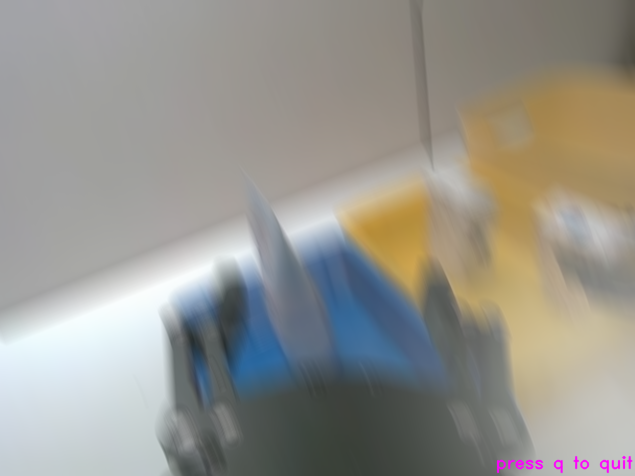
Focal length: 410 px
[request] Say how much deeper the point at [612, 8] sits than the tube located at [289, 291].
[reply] Estimated 37.3 centimetres.
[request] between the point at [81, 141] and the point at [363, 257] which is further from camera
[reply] The point at [81, 141] lies farther out.
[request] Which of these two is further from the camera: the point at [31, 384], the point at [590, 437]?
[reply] That's the point at [31, 384].
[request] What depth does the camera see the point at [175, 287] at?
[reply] About 48.1 centimetres.
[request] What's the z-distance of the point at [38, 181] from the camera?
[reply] Roughly 41.9 centimetres.
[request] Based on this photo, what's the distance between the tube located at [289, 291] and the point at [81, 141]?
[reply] That's roughly 30.1 centimetres.
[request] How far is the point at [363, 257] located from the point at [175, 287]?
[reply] 24.7 centimetres
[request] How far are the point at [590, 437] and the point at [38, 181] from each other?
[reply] Close to 52.5 centimetres.
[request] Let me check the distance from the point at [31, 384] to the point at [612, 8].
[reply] I'd say 93.4 centimetres.
